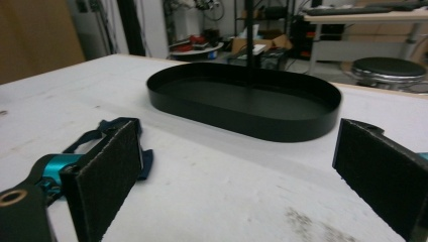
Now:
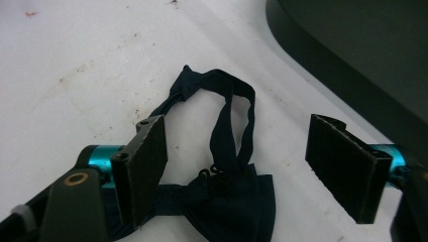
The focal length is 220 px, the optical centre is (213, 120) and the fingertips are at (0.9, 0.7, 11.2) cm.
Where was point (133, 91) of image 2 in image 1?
[68, 142]
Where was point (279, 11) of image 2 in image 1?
[160, 96]
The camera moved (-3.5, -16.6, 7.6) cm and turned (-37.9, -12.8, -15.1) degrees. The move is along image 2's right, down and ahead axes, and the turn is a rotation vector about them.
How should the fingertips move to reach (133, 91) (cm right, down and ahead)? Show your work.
Same point in image 1: (68, 142)
Lens distortion: small
Corrected for the turn = (68, 142) rotated by (37.9, 12.8, 15.1) degrees = (128, -50)
Shift in y = -50 − 91 = -141 px
Pixels from centre = -50 − 120 = -170 px
Depth = (focal length × move down − pixels from centre × move ahead) ÷ shift = (220 × (-16.6) − (-170) × 7.6) ÷ (-141) = (-3652 − (-1292)) ÷ (-141) = -2360 ÷ (-141) = 16.7 cm
Right of the camera = (x − centre x) × depth ÷ focal length = (133 − 213) × 16.7 ÷ 220 = -6.1 cm
Down from the camera = (y − centre y) × depth ÷ focal length = (91 − 120) × 16.7 ÷ 220 = -2.2 cm
Offset = (right, down, depth) − fingertips = (-6.1, -2.2, 16.7) − (0.9, 0.7, 11.2) = (-7.0, -2.9, 5.5) cm
Between the fingers? no
